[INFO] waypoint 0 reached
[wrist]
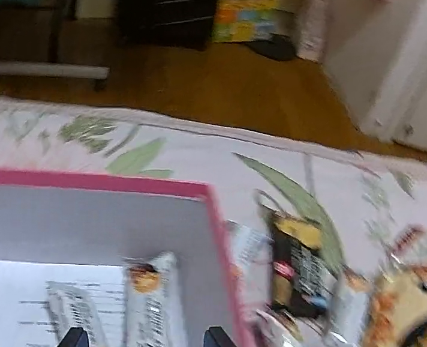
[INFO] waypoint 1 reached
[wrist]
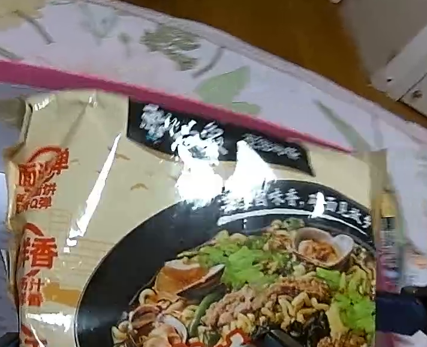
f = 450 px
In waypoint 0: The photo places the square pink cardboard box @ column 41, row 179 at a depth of 30 cm.
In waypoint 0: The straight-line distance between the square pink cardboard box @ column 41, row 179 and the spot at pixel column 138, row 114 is 27 cm.
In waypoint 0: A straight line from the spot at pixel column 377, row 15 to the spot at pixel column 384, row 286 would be 129 cm long.
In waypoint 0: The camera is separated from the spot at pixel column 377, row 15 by 143 cm.
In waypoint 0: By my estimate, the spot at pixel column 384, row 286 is 40 cm from the camera.
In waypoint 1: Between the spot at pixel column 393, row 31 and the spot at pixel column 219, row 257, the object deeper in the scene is the spot at pixel column 393, row 31.
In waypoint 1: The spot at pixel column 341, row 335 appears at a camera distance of 16 cm.
